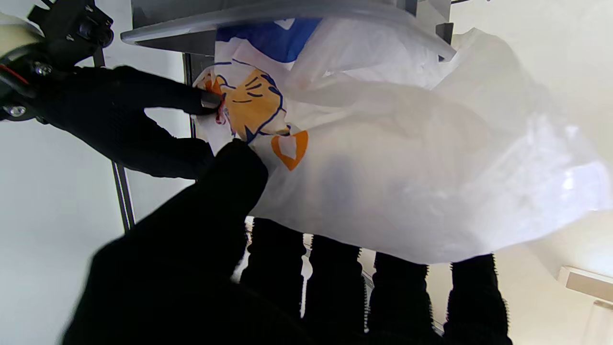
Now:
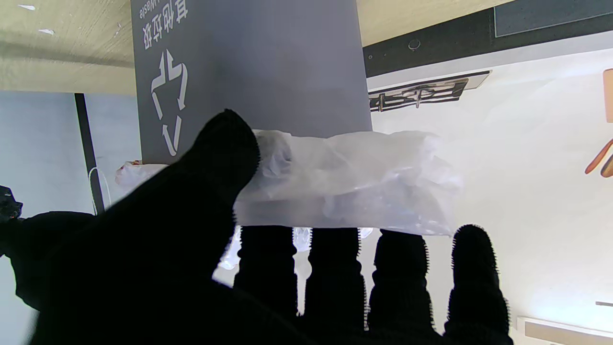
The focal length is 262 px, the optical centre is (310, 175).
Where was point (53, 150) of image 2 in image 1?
hidden
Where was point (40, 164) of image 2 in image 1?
hidden
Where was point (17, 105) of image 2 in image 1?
out of view
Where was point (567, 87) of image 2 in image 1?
out of view
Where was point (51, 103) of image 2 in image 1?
out of view
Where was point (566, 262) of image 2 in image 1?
out of view
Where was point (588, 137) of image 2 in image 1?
out of view
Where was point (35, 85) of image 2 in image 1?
out of view
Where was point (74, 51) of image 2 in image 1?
out of view
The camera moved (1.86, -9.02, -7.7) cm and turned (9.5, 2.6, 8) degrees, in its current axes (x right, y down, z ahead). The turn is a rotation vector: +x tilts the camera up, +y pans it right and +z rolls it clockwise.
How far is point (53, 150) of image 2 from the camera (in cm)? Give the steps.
Same point in image 1: hidden, so can't triangulate
Estimated depth ≈ 87.2 cm
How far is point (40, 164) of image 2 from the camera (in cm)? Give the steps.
Same point in image 1: hidden, so can't triangulate
Estimated depth ≈ 84.8 cm
